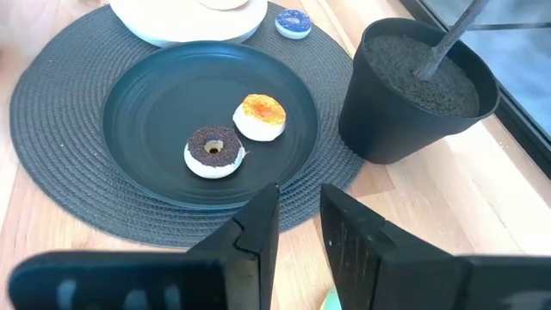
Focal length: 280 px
If someone looks at a mirrored copy of this photo, which side, right or left, should they search for the black plate at pixel (178, 94)?
=> right
In the picture, is moving to the black plate at pixel (178, 94) from the centre a move away from or towards the left edge?
=> towards
